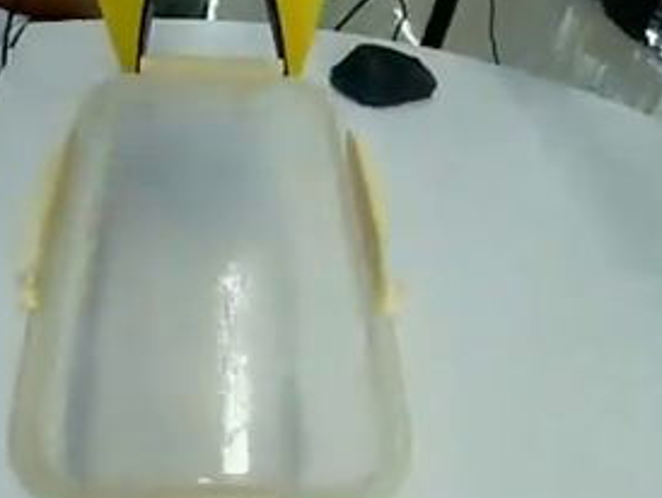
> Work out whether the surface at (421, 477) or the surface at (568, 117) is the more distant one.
the surface at (568, 117)
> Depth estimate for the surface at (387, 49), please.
0.449 metres
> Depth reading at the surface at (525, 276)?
0.358 metres
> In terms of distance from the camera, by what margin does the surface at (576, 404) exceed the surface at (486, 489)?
0.050 metres
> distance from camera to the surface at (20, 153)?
0.305 metres
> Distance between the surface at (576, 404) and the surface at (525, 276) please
0.100 metres
